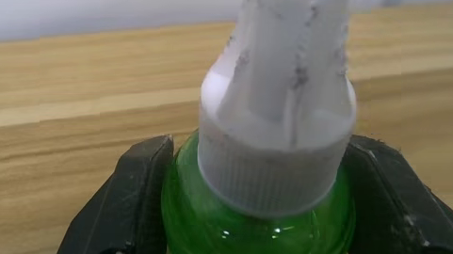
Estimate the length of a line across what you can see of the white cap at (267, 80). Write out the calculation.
Real size ≈ 2.3 cm
Edge pixels: (205, 77), (350, 84)
Size in the image = √((350 - 205)² + (84 - 77)²) = 145 px
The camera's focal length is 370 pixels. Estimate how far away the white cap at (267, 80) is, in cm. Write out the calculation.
Depth = focal length × real size / size in the image = 370 × 2.3 / 145 = 5.9 cm
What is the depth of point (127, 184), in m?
0.067
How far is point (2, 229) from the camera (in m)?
0.097
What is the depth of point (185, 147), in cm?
7.6
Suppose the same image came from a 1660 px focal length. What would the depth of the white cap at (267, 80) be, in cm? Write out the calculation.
Depth = focal length × real size / size in the image = 1660 × 2.3 / 145 = 26.3 cm
